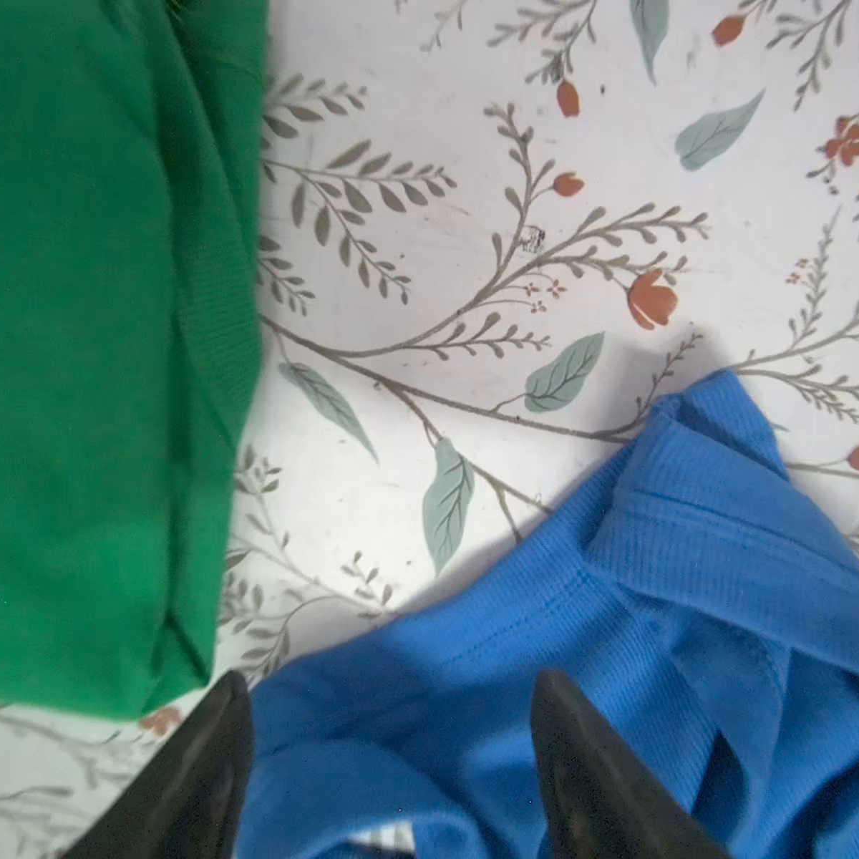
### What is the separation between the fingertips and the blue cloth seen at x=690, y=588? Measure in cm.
8.5 cm

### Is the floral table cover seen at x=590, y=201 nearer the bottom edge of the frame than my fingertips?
no

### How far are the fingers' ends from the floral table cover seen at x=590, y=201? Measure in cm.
14.0 cm

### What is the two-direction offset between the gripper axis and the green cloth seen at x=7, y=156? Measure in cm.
8.0 cm left and 9.0 cm up

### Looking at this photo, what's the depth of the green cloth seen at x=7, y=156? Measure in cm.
10.1 cm

